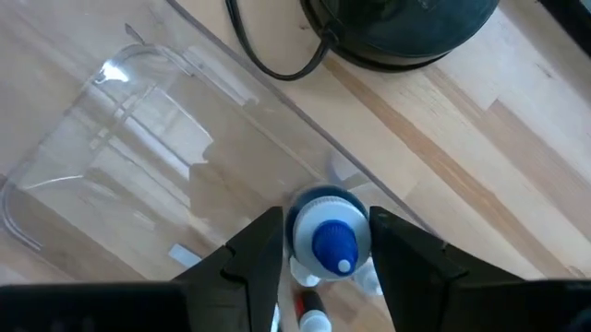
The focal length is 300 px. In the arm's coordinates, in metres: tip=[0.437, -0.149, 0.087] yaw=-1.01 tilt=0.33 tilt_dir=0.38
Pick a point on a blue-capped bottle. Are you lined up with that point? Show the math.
Blue-capped bottle: pixel (330, 237)
Spot straight below the gripper: (329, 216)
Offset right in the picture ≈ -0.003 m
Offset up in the picture ≈ -0.003 m
Picture right, in the arm's axes = (cos(yaw), sin(yaw)) = (cos(-1.01), sin(-1.01)) = (0.532, -0.847)
Picture up, in the arm's axes = (-sin(yaw), cos(yaw)) = (0.847, 0.532)
Move = offset right × picture right + offset up × picture up = -0.003 × (0.532, -0.847) + (-0.003) × (0.847, 0.532) = (-0.004, 0.001) m
Goal = tip + move = (0.437, -0.149) + (-0.004, 0.001) = (0.433, -0.148) m
Length of the move = √((-0.004)² + 0.001²) = 0.004 m
Lined up (within 0.02 m)? 0.004 < 0.02, so yes
